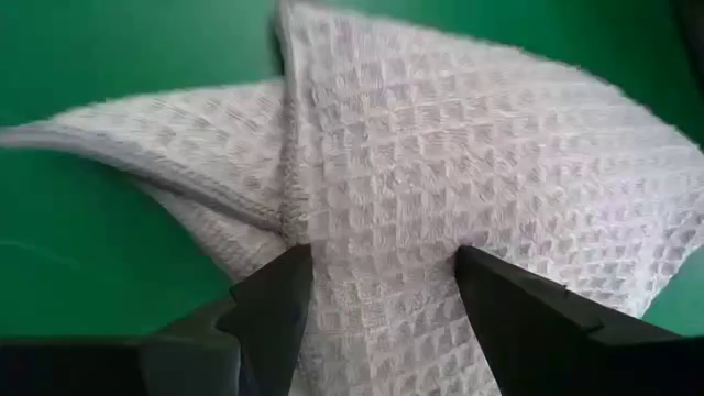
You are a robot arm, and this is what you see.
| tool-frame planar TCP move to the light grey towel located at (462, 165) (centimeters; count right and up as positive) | 2.0, 2.9 |
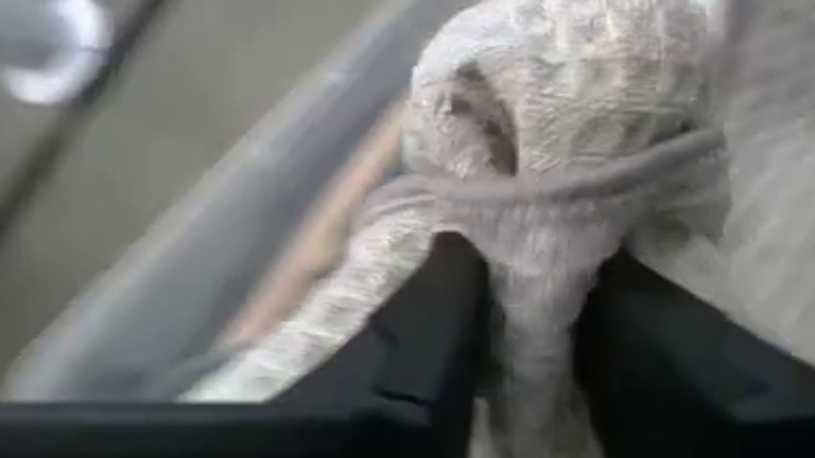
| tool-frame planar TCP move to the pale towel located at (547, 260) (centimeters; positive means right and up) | 0.2, 1.1 |
